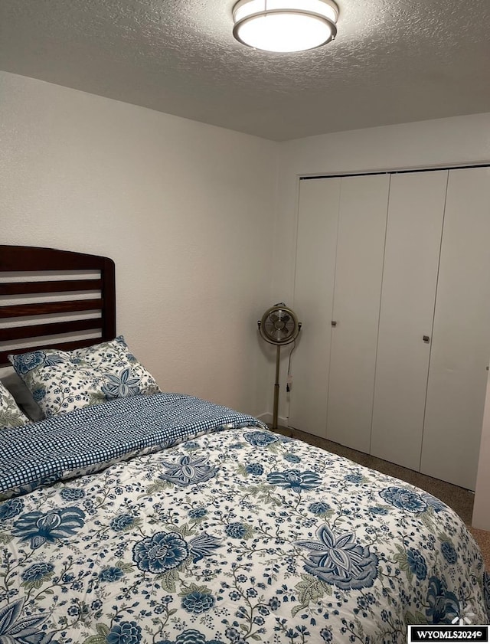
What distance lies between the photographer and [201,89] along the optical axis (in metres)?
2.73

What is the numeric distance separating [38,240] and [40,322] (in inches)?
18.4

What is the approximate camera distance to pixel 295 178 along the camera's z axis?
4.04 m

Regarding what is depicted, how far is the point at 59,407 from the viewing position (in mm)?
2461

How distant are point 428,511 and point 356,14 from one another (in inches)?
73.2

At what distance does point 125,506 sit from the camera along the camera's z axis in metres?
1.80

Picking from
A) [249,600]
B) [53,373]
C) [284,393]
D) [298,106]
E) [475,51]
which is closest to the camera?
[249,600]

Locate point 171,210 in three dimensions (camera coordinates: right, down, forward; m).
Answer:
(-0.50, -0.77, 3.45)

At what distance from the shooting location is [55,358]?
265 cm

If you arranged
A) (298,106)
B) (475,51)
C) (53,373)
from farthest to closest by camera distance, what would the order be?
(298,106), (53,373), (475,51)

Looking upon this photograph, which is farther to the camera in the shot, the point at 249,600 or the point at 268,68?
the point at 268,68

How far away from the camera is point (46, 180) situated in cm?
279

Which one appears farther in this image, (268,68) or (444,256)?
(444,256)

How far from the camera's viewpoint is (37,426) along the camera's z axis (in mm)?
2262

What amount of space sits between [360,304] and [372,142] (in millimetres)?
1166

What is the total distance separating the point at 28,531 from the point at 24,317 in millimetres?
1482

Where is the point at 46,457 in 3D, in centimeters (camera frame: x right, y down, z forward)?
(-78, 53, 195)

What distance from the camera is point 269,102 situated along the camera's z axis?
9.65 feet

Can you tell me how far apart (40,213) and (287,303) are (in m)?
2.12

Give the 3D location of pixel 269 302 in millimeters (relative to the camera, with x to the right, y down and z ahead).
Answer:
(214, -171, 4285)

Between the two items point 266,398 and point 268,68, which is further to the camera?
point 266,398

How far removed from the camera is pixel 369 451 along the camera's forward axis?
12.6ft

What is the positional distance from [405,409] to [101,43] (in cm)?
295
